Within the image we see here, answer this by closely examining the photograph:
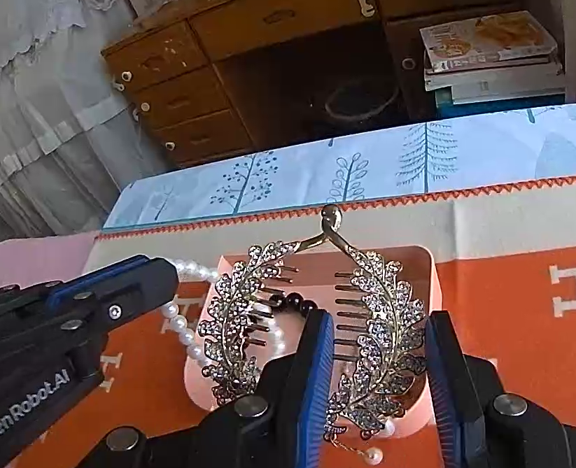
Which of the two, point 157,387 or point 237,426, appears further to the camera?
point 157,387

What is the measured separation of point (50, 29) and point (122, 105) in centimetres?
39.4

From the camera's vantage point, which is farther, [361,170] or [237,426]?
[361,170]

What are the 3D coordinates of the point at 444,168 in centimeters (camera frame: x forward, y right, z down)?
(40.9, 15.5, -6.6)

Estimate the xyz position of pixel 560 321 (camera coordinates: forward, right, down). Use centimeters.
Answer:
(26.4, 19.5, 6.7)

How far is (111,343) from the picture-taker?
449 mm

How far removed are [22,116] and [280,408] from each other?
1.689m

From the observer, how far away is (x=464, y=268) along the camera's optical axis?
0.329 meters

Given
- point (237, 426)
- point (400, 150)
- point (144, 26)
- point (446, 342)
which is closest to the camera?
point (237, 426)

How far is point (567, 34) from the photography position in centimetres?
51.5

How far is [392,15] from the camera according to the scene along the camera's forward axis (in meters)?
0.936

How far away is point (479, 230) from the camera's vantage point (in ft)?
1.133

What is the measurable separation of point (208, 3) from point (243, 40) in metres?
0.147

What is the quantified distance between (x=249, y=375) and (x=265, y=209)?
13.88 inches

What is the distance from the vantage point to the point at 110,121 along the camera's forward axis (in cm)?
137.7

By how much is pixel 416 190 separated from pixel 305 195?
0.123m

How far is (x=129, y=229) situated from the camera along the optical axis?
0.576 m

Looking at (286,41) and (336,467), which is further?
(286,41)

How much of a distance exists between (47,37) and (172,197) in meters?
1.093

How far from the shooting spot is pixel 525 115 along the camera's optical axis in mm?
410

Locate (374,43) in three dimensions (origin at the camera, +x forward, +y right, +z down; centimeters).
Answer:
(117.3, 24.0, -56.5)

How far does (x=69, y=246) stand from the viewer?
880 mm

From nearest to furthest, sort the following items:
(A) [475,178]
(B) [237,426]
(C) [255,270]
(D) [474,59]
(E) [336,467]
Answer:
(B) [237,426] < (C) [255,270] < (E) [336,467] < (A) [475,178] < (D) [474,59]
